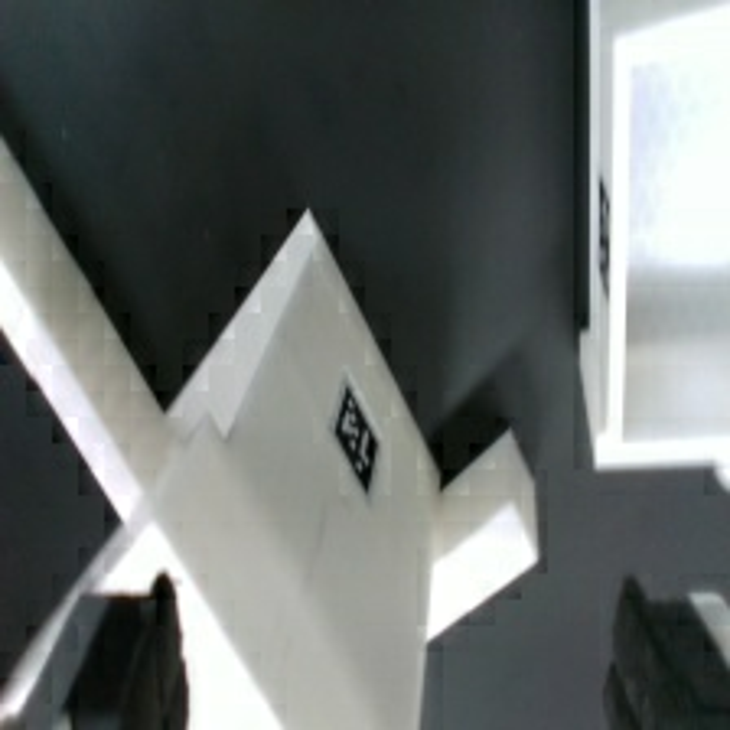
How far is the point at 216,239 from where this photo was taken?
0.245 metres

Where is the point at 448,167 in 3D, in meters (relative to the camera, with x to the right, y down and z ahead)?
(0.032, -0.045, 0.213)

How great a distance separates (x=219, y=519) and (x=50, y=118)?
0.176m

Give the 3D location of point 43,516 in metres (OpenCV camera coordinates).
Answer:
(-0.209, 0.057, 0.330)

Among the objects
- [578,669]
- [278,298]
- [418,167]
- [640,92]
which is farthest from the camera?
[578,669]

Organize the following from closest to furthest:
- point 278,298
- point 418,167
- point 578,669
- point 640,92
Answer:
point 640,92 < point 418,167 < point 278,298 < point 578,669

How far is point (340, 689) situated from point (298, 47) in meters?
0.142

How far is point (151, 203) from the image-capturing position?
24.7 cm

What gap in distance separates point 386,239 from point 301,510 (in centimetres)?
8.8

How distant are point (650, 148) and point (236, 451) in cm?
16.2

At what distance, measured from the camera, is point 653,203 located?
19.9 centimetres

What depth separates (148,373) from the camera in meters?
0.277

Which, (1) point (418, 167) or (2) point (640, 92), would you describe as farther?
(1) point (418, 167)

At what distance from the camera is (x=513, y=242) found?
0.217 meters

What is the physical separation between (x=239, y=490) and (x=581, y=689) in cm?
21.2

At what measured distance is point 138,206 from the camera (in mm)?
249

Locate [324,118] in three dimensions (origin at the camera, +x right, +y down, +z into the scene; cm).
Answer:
(-1.9, -5.7, 21.8)

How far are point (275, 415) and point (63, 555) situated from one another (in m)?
0.244

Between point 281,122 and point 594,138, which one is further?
point 281,122

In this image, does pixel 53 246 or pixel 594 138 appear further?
pixel 53 246

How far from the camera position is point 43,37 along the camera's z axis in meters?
0.234

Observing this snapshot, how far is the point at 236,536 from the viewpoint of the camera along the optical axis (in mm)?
144

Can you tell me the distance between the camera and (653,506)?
23.7 centimetres
